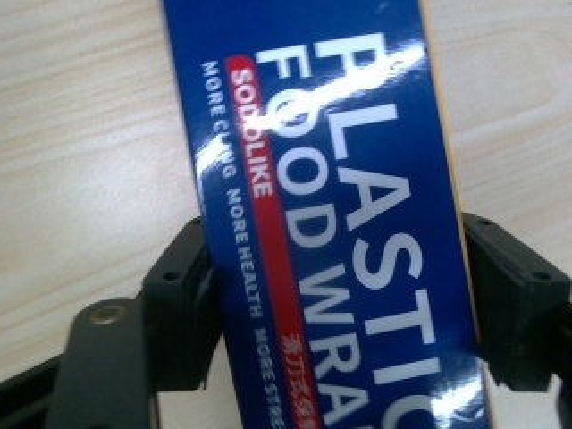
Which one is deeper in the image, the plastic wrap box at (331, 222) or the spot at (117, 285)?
The spot at (117, 285) is further.
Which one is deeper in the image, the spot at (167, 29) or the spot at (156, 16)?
The spot at (156, 16) is further.
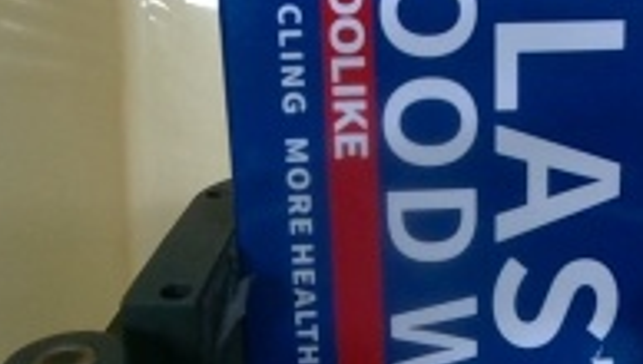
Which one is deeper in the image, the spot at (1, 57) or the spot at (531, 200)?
The spot at (1, 57) is further.
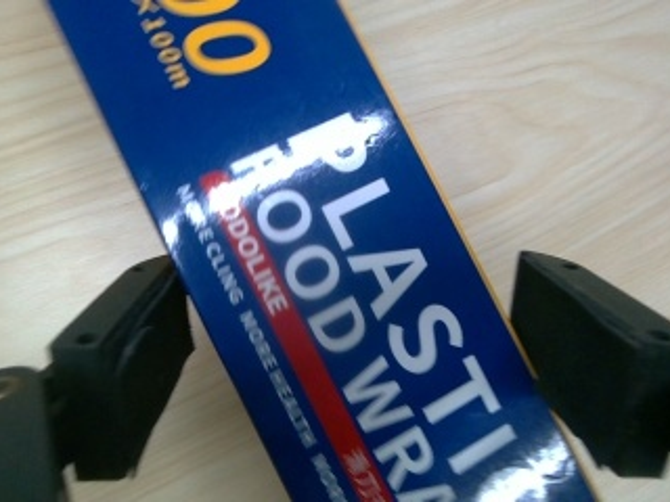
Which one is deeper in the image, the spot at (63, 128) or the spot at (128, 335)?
The spot at (63, 128) is further.
